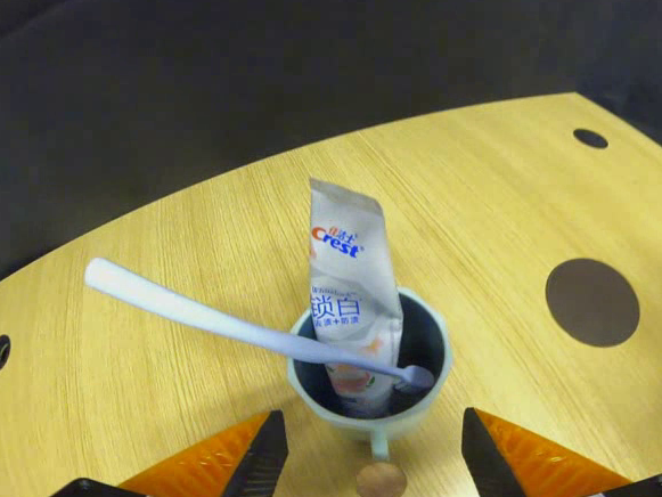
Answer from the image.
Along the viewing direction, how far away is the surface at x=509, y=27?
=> 0.347 metres
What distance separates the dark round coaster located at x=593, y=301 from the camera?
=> 0.266 metres
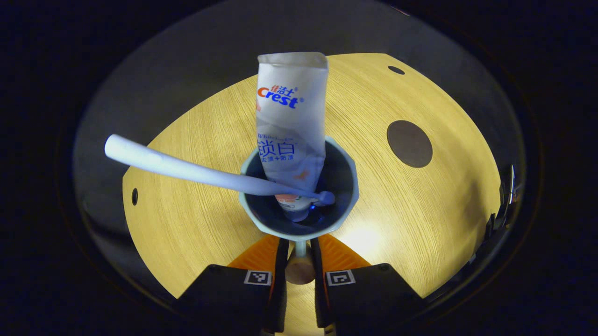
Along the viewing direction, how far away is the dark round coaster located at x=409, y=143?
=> 0.230 metres
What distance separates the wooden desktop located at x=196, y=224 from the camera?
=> 0.211 metres
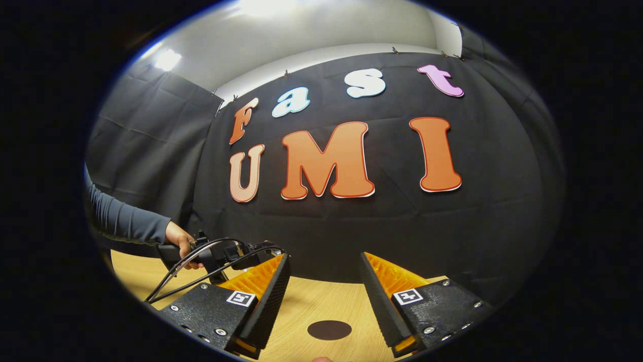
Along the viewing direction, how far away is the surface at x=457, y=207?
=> 0.346 metres
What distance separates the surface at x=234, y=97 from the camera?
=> 1.080 metres
